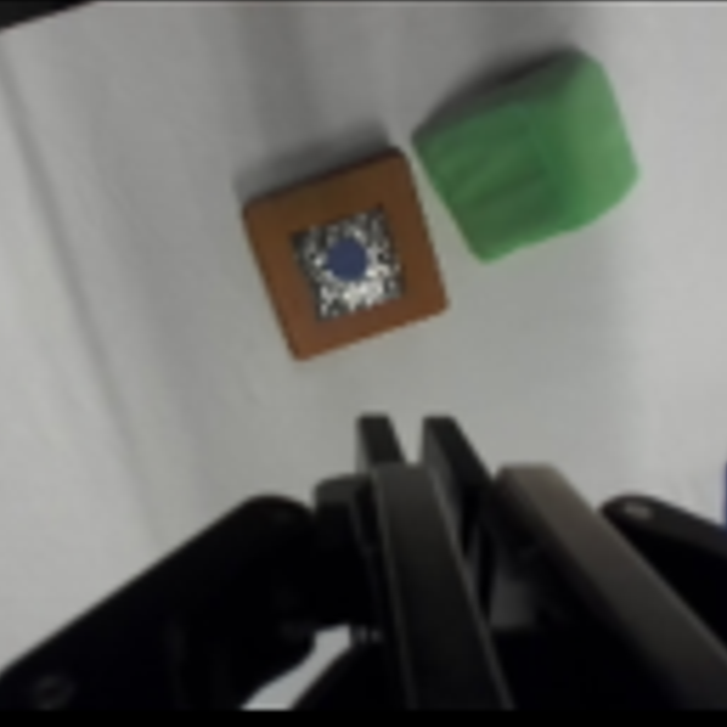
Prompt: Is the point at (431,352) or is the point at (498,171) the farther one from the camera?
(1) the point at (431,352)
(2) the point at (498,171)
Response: (1) the point at (431,352)

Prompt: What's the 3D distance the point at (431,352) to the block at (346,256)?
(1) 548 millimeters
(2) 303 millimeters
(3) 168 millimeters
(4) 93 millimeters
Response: (4) 93 millimeters

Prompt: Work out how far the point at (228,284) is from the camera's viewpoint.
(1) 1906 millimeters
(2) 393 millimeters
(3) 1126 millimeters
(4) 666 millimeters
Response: (2) 393 millimeters

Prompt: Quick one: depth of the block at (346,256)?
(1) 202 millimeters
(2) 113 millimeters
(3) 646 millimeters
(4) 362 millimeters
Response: (4) 362 millimeters

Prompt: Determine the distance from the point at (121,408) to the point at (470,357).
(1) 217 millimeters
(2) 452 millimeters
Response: (1) 217 millimeters

